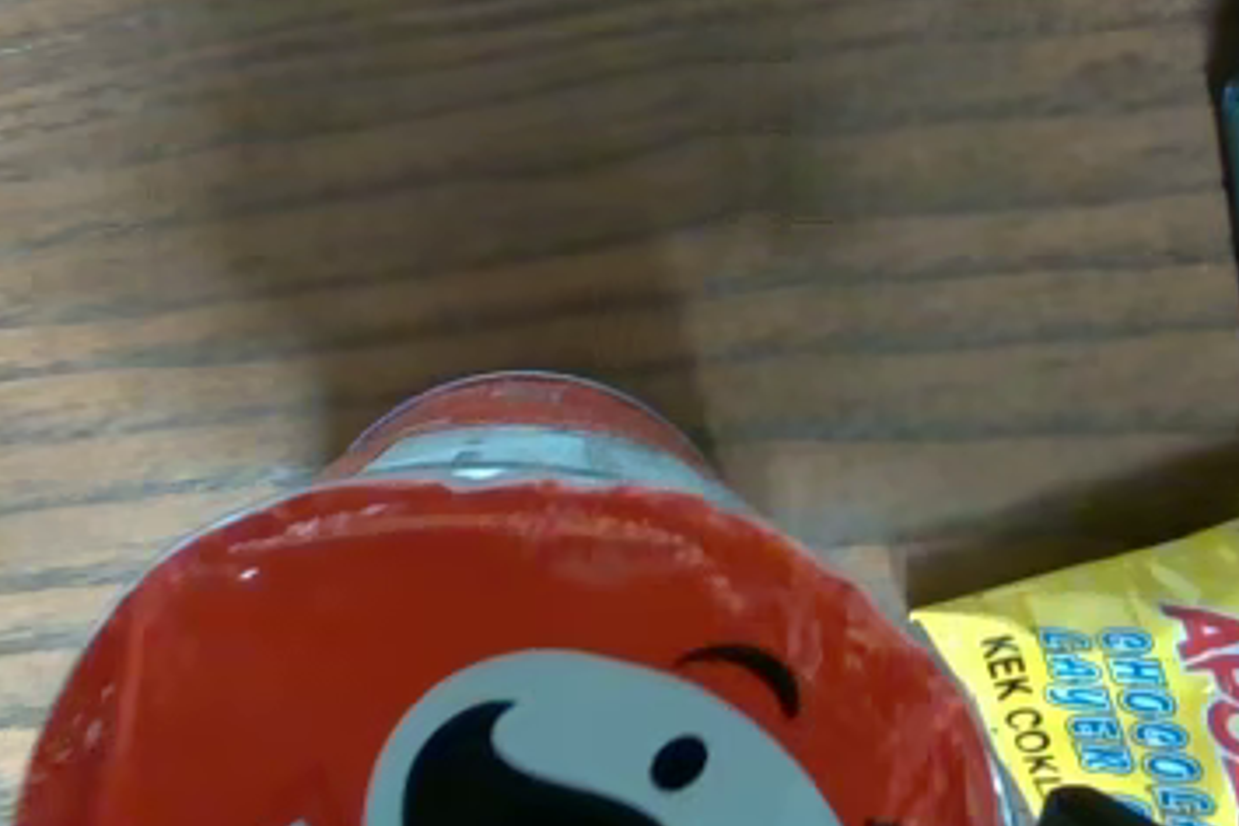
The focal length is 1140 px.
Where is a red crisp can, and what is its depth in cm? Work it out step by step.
Location: (505, 789)
Endpoints: (50, 721), (974, 721)
Span in the image = 974 - 50 = 924 px
Actual span ~ 5.8 cm
Depth = focal length * actual span / span in the image = 1140 * 5.8 / 924 = 7.2 cm
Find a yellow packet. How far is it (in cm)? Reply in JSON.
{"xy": [1114, 659], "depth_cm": 14.8}
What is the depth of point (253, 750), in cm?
6.9
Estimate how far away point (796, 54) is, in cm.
16.1
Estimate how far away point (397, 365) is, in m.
0.17
